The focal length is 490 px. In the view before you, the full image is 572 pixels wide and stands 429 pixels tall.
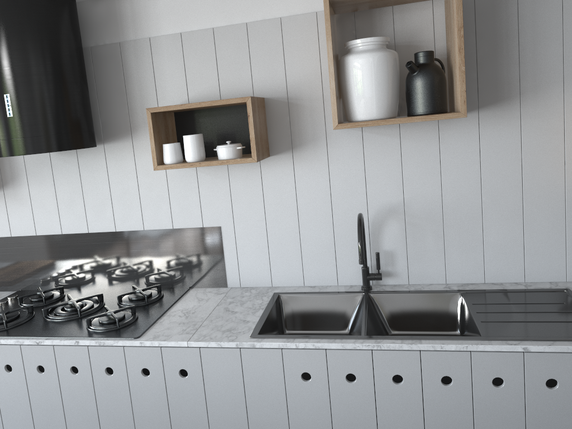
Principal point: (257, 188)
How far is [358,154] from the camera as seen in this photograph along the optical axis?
211 cm

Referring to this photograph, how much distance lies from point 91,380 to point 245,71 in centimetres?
141

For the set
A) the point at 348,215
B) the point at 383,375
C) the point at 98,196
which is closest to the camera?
the point at 383,375

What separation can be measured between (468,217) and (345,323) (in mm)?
677

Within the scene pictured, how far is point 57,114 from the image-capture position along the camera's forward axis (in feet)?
6.68

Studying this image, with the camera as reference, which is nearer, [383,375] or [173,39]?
[383,375]

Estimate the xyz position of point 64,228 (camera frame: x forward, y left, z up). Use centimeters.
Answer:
(251, 98, -20)

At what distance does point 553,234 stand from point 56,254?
2.30 m

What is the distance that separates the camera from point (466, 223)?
205 cm

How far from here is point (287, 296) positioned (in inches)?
85.3

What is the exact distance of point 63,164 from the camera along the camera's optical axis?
2.45m

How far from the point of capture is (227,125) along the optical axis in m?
2.22

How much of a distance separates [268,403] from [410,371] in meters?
0.51

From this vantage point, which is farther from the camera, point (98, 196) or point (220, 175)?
point (98, 196)

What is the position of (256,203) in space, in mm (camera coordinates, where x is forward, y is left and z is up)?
(2251, 6, -71)

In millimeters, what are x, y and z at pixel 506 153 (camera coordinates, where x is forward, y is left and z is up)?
(1974, -995, 137)

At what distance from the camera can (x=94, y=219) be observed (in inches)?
96.9

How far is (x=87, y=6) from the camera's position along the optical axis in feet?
7.56

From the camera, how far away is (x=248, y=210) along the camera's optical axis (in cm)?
227

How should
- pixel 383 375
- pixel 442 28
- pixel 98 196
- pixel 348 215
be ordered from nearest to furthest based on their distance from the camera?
pixel 383 375
pixel 442 28
pixel 348 215
pixel 98 196

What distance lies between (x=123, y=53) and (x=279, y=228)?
108 centimetres

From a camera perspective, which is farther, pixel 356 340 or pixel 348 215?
pixel 348 215

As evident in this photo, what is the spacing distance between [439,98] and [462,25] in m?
0.26
